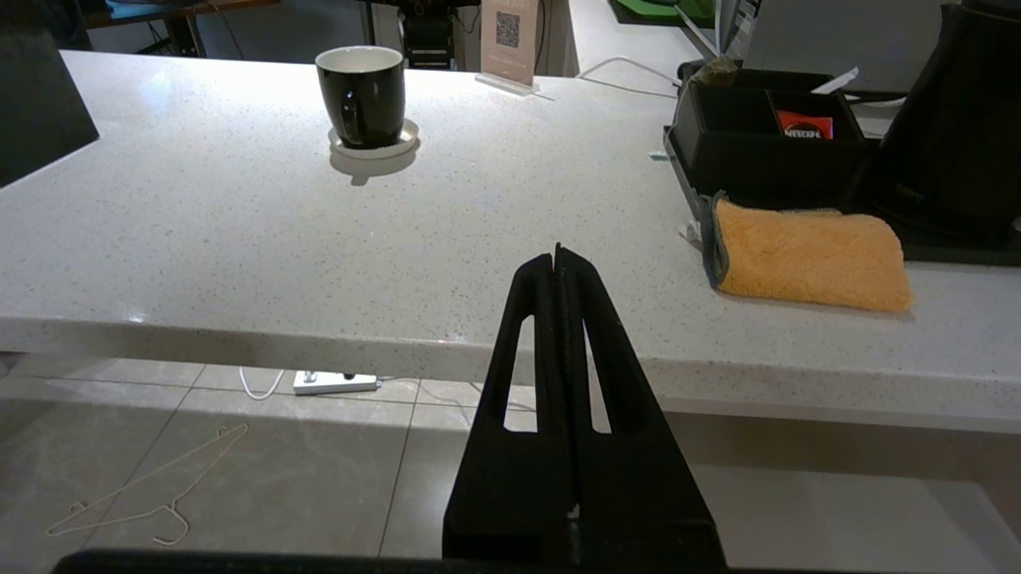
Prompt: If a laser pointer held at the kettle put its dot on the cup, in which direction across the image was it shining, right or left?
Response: Left.

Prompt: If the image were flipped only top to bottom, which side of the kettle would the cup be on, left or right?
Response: Left.

